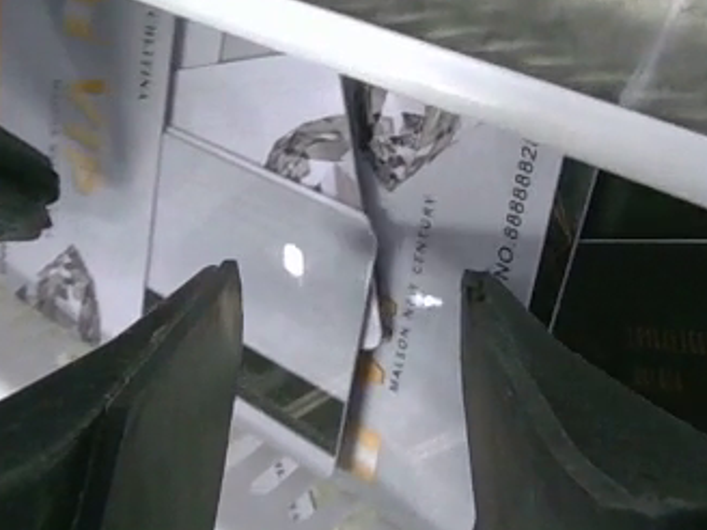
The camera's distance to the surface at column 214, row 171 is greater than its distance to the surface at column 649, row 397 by 4.0 cm.
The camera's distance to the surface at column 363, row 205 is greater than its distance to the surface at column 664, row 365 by 2.5 cm.
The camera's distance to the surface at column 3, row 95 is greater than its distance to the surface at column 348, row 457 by 3.1 cm.
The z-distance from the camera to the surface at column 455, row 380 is 16.2 cm.
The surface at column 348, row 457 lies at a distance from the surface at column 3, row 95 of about 11.4 cm.
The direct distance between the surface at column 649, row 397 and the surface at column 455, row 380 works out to 3.4 cm.
